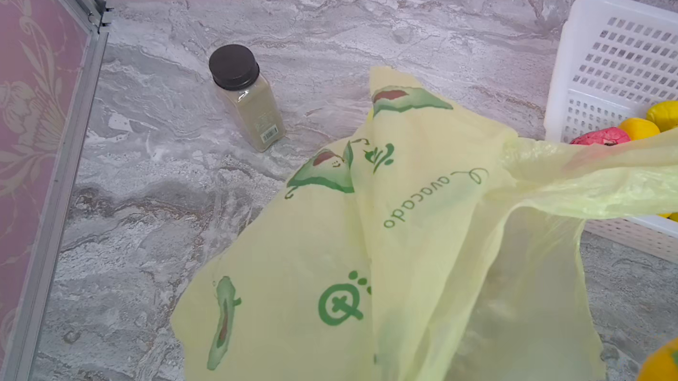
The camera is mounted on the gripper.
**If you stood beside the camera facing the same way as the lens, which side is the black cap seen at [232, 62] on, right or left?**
Left

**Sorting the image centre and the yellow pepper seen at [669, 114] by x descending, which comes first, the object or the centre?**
The object

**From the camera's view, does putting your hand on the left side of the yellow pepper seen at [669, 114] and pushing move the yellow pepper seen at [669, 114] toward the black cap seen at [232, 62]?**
No

